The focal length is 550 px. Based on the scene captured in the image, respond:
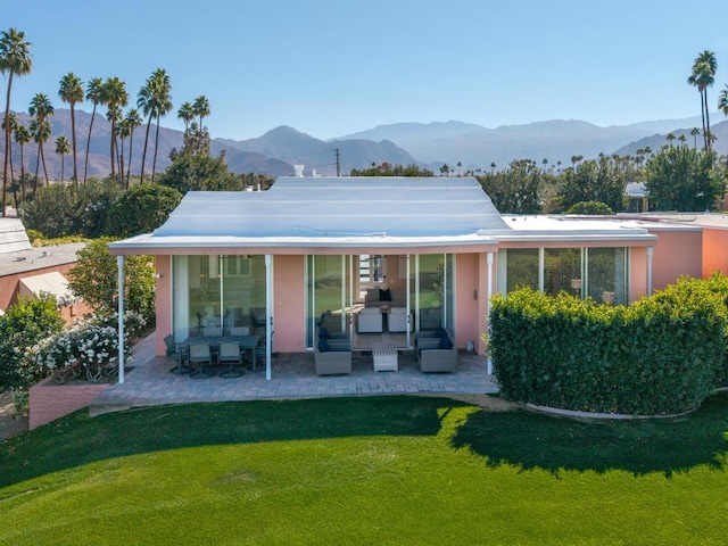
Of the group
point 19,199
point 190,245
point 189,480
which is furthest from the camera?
point 19,199

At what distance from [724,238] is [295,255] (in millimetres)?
12820

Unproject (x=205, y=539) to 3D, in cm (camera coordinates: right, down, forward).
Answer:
(-197, 332, 684)

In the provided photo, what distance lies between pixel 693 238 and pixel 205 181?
45751mm

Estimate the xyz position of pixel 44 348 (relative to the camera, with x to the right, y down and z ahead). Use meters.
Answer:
(-7.28, 1.73, 12.56)

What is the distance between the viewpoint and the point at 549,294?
15.2 metres

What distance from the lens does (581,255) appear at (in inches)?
596

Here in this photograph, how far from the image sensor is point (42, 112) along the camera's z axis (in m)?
61.9

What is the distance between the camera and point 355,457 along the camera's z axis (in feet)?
29.1

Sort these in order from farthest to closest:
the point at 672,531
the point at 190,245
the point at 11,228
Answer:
the point at 11,228 → the point at 190,245 → the point at 672,531

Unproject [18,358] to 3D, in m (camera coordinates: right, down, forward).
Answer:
(-8.00, 1.99, 12.76)

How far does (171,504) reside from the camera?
7.65 meters

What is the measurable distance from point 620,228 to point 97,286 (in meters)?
16.1

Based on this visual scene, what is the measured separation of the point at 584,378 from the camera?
33.5ft

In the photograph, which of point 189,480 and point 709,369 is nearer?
point 189,480

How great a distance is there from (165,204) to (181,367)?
93.2 feet

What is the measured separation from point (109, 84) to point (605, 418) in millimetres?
60669

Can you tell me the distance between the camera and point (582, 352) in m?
10.1

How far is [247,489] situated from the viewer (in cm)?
797

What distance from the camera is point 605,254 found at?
15297 millimetres

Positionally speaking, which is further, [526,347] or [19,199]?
[19,199]

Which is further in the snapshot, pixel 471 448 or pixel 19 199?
pixel 19 199

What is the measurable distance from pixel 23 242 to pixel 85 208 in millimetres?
22258
